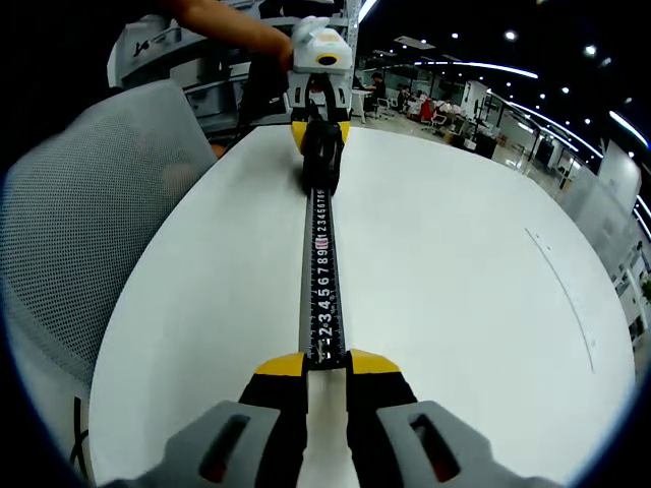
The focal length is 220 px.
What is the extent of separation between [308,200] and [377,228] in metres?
0.086

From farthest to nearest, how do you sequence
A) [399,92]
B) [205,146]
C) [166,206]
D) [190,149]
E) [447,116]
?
[399,92] > [447,116] > [205,146] > [190,149] > [166,206]

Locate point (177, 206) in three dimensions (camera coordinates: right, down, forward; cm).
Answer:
(-20.8, -6.0, 23.6)

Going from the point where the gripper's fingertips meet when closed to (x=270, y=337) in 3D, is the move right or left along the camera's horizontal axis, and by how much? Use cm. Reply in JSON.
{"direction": "left", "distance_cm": 4.5}

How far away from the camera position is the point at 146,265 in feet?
0.537

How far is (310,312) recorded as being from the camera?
140mm

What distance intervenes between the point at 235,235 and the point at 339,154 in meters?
0.148

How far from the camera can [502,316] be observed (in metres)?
0.154

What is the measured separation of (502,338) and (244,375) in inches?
8.48

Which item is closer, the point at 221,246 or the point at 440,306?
the point at 440,306

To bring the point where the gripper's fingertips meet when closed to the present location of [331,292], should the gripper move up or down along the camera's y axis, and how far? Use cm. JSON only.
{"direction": "up", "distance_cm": 3.3}

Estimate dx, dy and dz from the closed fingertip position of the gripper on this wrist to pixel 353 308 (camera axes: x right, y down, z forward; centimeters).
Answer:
(1.4, -1.8, 3.3)

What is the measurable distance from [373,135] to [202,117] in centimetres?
132.2

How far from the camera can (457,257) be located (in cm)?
20.6

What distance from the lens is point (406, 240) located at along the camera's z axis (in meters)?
0.218

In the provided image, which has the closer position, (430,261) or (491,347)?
(491,347)

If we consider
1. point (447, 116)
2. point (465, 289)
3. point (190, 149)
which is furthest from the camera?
point (447, 116)

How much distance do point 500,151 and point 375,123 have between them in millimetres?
3315

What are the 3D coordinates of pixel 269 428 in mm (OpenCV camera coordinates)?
(-18, 54, 47)

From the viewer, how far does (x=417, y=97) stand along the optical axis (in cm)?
408.4

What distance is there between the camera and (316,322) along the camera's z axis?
133 mm

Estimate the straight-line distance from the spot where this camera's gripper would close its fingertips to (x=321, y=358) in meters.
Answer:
0.013

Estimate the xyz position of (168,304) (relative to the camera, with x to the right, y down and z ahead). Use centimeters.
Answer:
(-13.7, 4.5, 14.1)

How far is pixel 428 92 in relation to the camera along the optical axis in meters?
4.139

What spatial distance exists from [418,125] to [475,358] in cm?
529.1

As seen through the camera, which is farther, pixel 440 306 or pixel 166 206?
pixel 166 206

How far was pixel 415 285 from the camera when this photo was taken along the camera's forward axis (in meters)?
0.177
